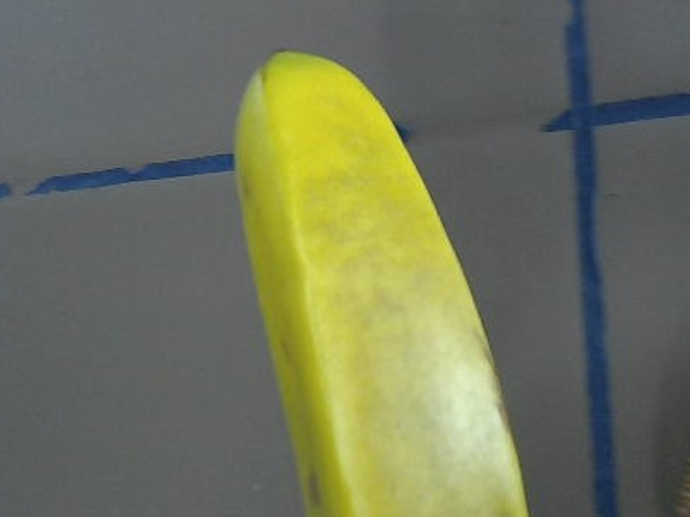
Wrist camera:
What's farther from the viewpoint: pixel (336, 89) or pixel (17, 36)? Use a full sentence. -> Between pixel (17, 36) and pixel (336, 89), the one that lies farther from the camera is pixel (17, 36).
How far does the camera sit from pixel (103, 53)? Give it in millimeters. Use a full sentence. -> The scene depth at pixel (103, 53) is 500 mm.
How far would I have to move to get from pixel (124, 132) to pixel (17, 36) in a straight line? Give it in millimeters. Use a full sentence. -> A straight line from pixel (124, 132) to pixel (17, 36) would be 119 mm long.
Compute the depth of pixel (439, 350) in camera coordinates. Give it in millimeters. Use a full sentence. -> The estimated depth of pixel (439, 350) from the camera is 135 mm.
Estimate the distance between the camera and pixel (504, 319). Give it in millimeters. Use a full sentence. -> The distance between the lens and pixel (504, 319) is 379 mm.
How far does pixel (264, 156) lie from the point of view of this shot? Give it in millimeters. Use a full sentence. -> Looking through the camera, pixel (264, 156) is about 152 mm away.
Distance, pixel (336, 89) to pixel (103, 53)? Give it in millimeters. Use a full sentence. -> distance from pixel (336, 89) to pixel (103, 53) is roughly 383 mm
What's the depth to pixel (124, 132)? Give it in millimeters. Use a full sentence. -> Seen from the camera, pixel (124, 132) lies at a depth of 488 mm.
